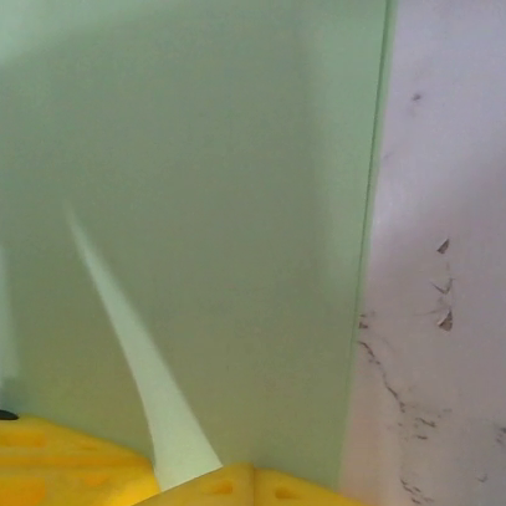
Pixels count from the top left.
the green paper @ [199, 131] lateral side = left
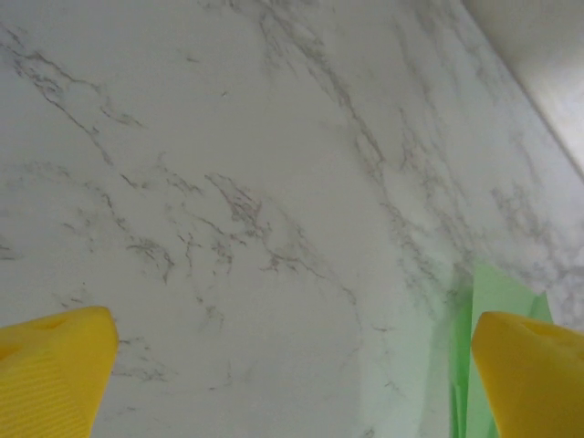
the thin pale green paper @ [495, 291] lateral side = right
